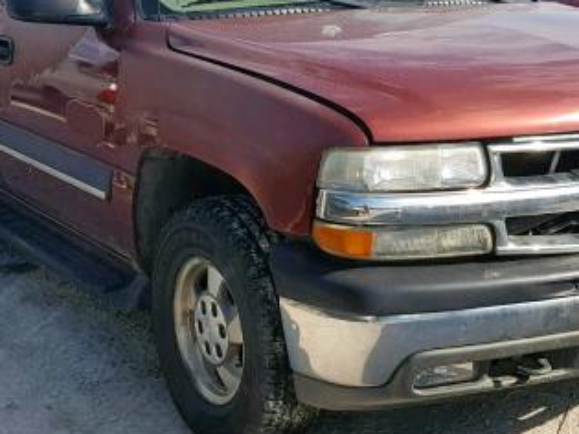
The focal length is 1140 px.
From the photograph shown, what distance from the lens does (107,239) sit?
4.18 m

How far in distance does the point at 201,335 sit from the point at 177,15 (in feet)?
3.61

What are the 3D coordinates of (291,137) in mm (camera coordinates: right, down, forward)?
(5, -215, 3062)

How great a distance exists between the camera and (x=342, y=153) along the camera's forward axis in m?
2.97

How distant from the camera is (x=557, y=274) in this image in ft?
9.90

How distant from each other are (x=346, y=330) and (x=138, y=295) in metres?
1.19

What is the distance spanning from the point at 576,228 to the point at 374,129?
2.28ft

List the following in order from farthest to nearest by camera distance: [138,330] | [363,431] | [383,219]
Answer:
1. [138,330]
2. [363,431]
3. [383,219]

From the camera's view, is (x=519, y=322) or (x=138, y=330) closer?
(x=519, y=322)

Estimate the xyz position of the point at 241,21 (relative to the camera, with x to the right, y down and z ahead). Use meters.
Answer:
(-0.16, -0.67, 3.87)

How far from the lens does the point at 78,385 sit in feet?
14.0

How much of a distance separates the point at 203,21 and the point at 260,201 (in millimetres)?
950

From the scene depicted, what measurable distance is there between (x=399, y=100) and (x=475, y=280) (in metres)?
0.51

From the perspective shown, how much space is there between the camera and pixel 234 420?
3464 millimetres

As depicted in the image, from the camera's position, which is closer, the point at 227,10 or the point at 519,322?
the point at 519,322

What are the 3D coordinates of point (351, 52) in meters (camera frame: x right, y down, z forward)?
(0.19, -0.49, 3.39)

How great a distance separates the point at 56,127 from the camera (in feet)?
14.3

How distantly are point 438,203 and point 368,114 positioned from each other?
0.29 metres

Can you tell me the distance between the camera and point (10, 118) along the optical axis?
4761 mm

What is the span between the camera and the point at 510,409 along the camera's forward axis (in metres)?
3.94

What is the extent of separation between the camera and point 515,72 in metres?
3.22

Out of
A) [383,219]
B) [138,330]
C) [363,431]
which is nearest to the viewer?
[383,219]

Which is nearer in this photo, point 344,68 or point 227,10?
point 344,68
